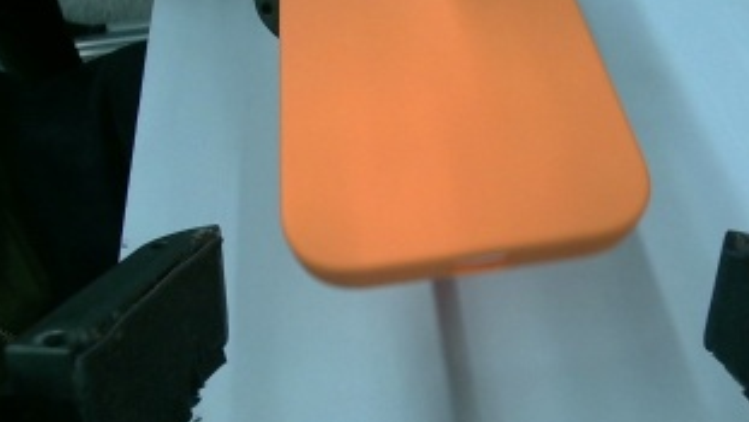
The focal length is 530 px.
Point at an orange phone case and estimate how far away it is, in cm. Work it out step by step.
Pixel: (466, 162)
Edge pixels: (283, 101), (616, 97)
Size in pixels = sqrt((616 - 283)^2 + (101 - 97)^2) = 333 px
Physical size: about 7.9 cm
Depth = focal length * physical size / size in pixels = 530 * 7.9 / 333 = 12.6 cm
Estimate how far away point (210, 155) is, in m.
0.220
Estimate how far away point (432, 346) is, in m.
0.180
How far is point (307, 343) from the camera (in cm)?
18.1
